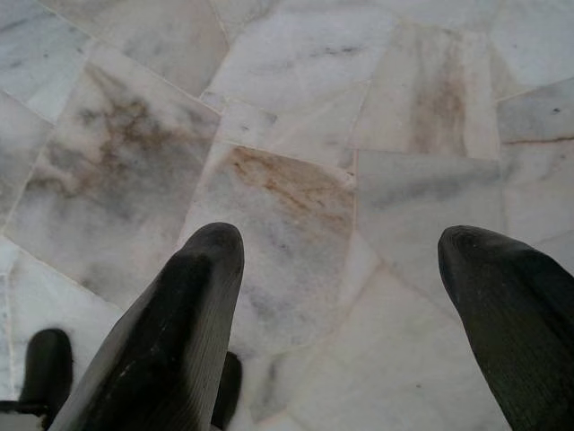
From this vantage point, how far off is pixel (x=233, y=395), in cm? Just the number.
61.9
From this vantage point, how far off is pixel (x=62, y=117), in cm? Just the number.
72.7
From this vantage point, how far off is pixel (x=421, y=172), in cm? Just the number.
74.8
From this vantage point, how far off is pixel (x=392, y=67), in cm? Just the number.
80.5
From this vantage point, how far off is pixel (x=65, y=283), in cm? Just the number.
65.0
